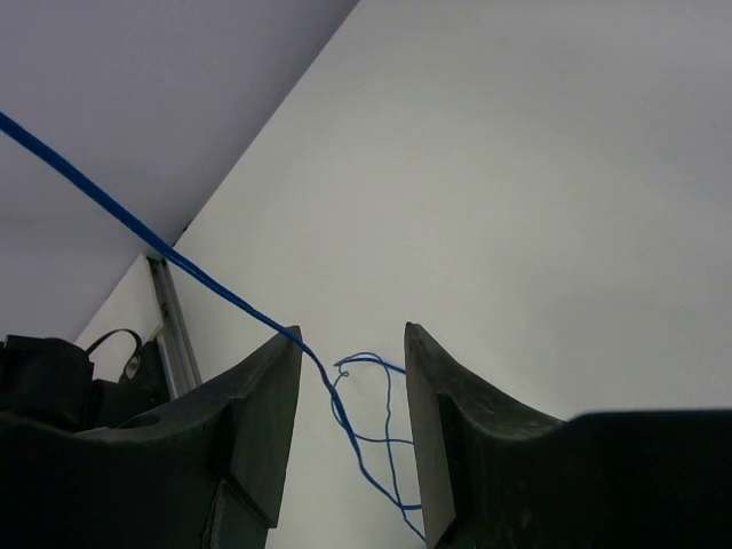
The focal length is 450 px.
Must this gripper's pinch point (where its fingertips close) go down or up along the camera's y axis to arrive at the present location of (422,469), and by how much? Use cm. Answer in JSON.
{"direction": "down", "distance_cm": 2.1}

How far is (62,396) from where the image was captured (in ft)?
1.241

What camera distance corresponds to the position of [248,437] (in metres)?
0.081

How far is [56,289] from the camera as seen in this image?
2.136 ft

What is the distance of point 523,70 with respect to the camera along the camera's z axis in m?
0.335

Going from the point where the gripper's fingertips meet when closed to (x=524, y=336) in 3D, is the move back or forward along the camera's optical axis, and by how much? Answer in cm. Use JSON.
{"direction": "forward", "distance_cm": 10.2}

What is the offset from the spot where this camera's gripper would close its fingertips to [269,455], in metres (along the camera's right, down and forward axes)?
(-0.016, 0.019, -0.053)

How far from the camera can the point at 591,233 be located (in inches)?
9.85

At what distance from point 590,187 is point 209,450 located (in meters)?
0.262

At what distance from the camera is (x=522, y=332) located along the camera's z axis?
0.253 meters

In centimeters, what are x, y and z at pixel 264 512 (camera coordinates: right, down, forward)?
(-2.1, 4.8, 9.2)

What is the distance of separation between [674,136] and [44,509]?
11.75 inches

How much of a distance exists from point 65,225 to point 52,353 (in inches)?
11.63

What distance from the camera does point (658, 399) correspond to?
20.0cm

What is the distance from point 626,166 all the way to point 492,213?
0.081 meters

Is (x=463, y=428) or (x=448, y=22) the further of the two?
(x=448, y=22)

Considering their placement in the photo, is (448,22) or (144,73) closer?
(448,22)

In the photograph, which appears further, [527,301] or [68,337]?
[68,337]

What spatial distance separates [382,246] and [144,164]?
16.71 inches

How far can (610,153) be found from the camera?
263 mm

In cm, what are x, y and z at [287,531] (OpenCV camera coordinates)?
(-5.4, 17.0, 30.0)

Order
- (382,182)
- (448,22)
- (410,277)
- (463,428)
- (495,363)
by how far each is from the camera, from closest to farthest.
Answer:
1. (463,428)
2. (495,363)
3. (410,277)
4. (382,182)
5. (448,22)

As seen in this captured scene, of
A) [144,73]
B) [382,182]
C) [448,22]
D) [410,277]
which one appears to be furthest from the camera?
[144,73]

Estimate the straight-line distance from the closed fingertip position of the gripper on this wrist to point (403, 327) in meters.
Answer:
0.162

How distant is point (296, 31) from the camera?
1.966 feet

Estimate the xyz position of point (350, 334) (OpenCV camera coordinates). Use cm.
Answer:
(-1.3, 4.2, 33.7)
